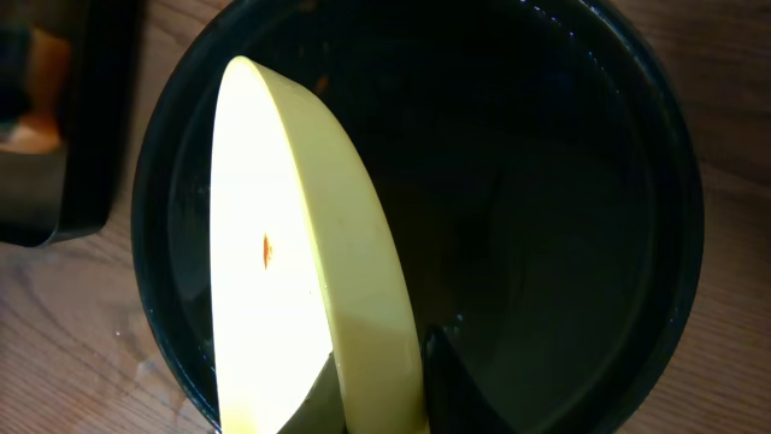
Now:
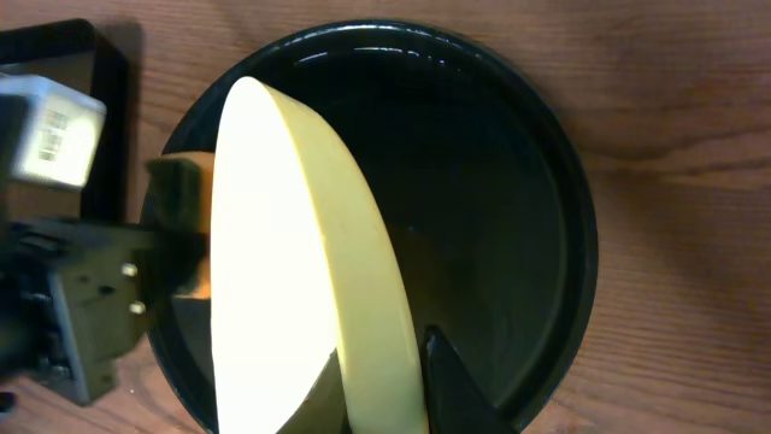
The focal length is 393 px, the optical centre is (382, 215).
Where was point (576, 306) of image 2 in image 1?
[649, 354]
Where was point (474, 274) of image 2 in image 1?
[527, 287]
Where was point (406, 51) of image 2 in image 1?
out of view
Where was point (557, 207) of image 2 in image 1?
[650, 228]
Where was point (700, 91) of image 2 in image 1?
out of view
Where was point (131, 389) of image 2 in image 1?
[118, 332]
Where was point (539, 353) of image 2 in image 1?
[586, 395]
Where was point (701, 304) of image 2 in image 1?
out of view
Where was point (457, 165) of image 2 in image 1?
[534, 151]
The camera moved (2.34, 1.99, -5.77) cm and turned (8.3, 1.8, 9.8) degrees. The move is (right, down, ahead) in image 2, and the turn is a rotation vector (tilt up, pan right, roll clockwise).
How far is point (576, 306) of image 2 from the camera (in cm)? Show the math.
Same point in image 1: (649, 354)
Lens distortion: small
With the camera's turn undone = (649, 354) rotated by (-8.3, -1.8, -9.8) degrees = (670, 368)
Shift in x = 670 - 576 = 94 px
Pixels from centre = 670 - 382 = 288 px
Depth = (focal length · move right - pixels from centre · move ahead) / shift = (393 · 2.34 - 288 · (-5.77)) / 94 = (919.62 - (-1661.76)) / 94 = 2581.38 / 94 = 27.5 cm
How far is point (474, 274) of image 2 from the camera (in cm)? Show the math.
Same point in image 1: (527, 287)
Lens distortion: small
With the camera's turn undone = (527, 287) rotated by (-8.3, -1.8, -9.8) degrees = (533, 321)
Shift in x = 533 - 474 = 59 px
Pixels from centre = 533 - 382 = 151 px
Depth = (focal length · move right - pixels from centre · move ahead) / shift = (393 · 2.34 - 151 · (-5.77)) / 59 = (919.62 - (-871.27)) / 59 = 1790.89 / 59 = 30.4 cm
